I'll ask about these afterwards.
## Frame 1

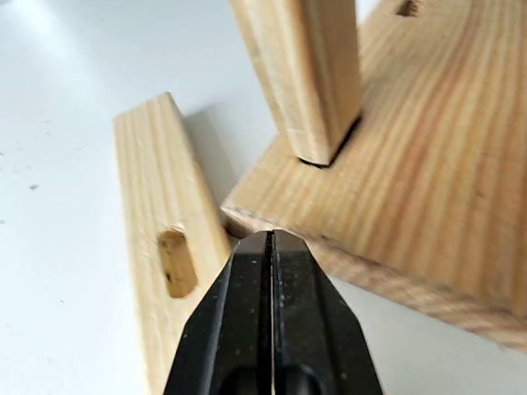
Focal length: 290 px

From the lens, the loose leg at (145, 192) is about 5.3 inches away.
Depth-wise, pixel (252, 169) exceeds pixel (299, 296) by 2.7 inches.
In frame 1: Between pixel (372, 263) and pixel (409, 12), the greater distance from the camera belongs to pixel (409, 12).
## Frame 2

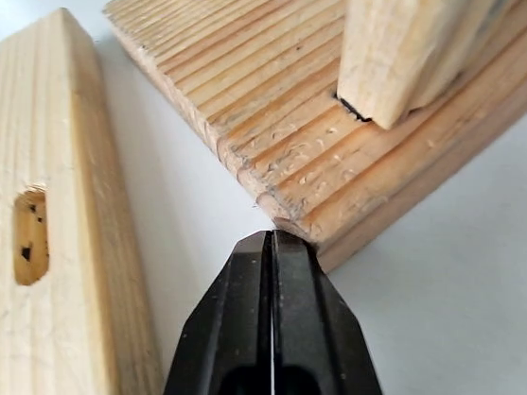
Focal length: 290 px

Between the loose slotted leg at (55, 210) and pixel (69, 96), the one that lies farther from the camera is pixel (69, 96).
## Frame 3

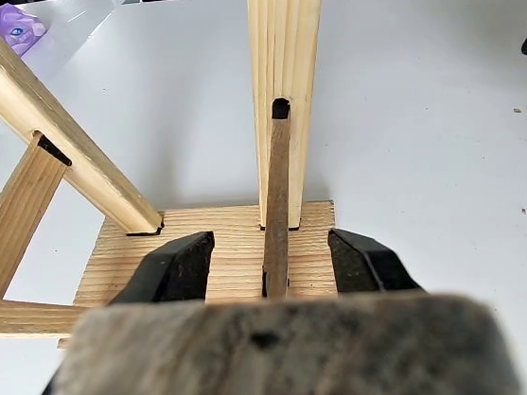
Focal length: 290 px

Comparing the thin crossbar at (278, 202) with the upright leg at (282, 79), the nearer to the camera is the thin crossbar.
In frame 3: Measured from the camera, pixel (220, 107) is 15.5 inches away.
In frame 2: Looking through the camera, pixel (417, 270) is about 3.8 inches away.
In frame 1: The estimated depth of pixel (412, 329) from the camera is 3.8 inches.
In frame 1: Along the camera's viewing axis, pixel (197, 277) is 4.1 inches out.
